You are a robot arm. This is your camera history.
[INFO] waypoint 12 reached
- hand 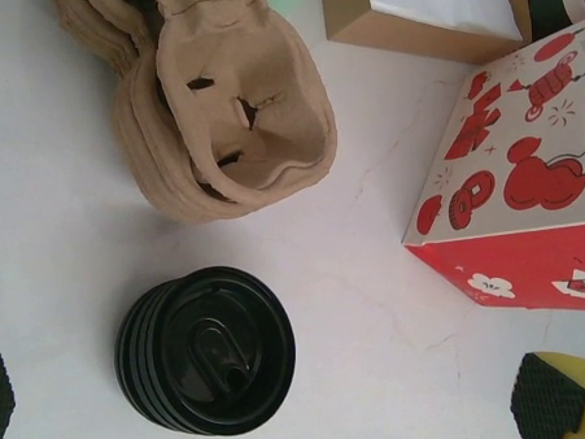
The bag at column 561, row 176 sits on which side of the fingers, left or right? Right
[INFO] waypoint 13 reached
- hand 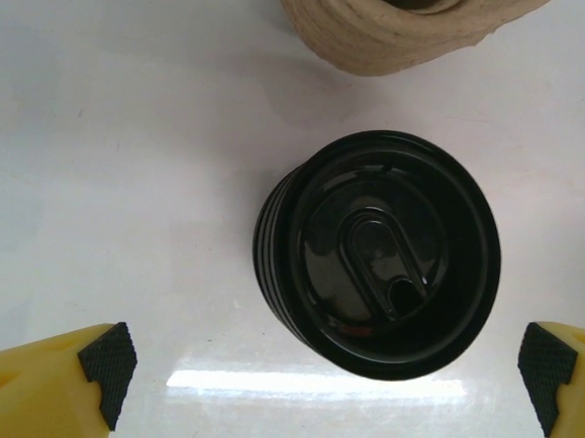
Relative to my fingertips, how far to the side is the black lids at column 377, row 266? Right 22 millimetres
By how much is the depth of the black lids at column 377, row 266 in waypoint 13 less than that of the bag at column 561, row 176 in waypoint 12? 180 millimetres
